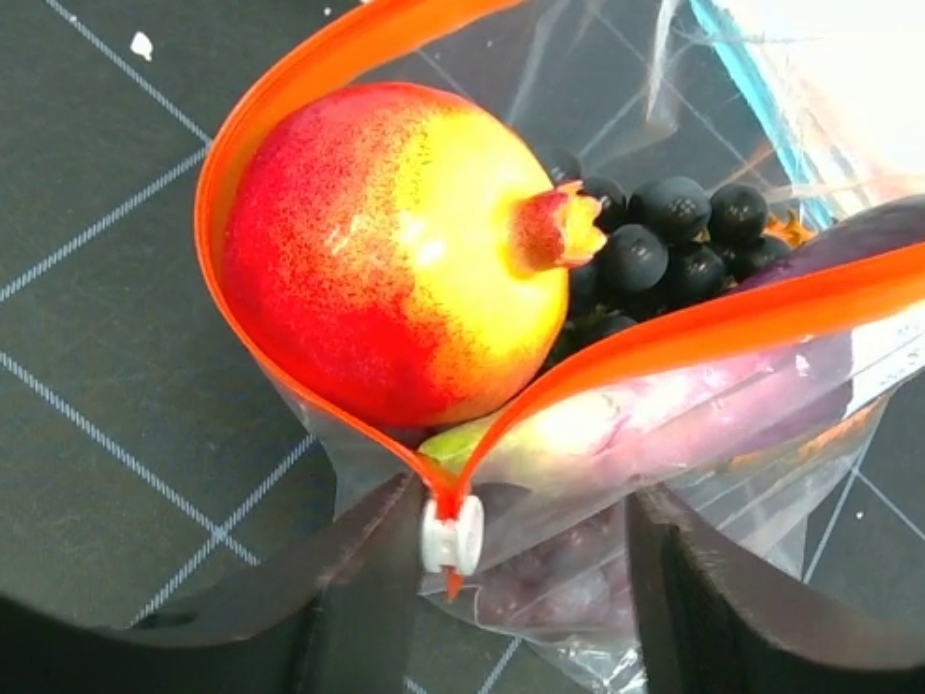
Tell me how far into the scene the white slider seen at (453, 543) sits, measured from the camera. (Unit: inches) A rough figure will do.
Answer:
approx. 5 inches
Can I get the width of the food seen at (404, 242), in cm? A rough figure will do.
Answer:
approx. 7 centimetres
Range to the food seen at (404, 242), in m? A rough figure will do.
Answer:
approx. 0.13 metres
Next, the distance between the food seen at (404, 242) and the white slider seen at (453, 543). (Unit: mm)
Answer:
approx. 56 millimetres
